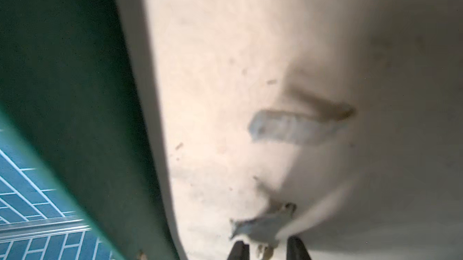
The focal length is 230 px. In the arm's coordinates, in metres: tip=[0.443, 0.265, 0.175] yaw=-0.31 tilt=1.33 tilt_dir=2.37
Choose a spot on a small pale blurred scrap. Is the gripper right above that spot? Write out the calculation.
Small pale blurred scrap: at (264, 226)
Where the gripper would land: (263, 249)
Gap right in the picture: about 0.009 m
Gap up in the picture: about 0.012 m
Picture right, in the arm's axes = (cos(yaw), sin(yaw)) = (cos(-0.31), sin(-0.31)) = (0.952, -0.305)
Picture up, in the arm's axes = (-sin(yaw), cos(yaw)) = (0.305, 0.952)
Move = gap right * picture right + gap up * picture up = 0.009 * (0.952, -0.305) + 0.012 * (0.305, 0.952) = (0.012, 0.009) m
New position = tip + move = (0.443, 0.265) + (0.012, 0.009) = (0.455, 0.274) m
Length of the move = sqrt(0.012^2 + 0.009^2) = 0.015 m
Lined up (within 0.02 m)? 0.015 < 0.02, so yes
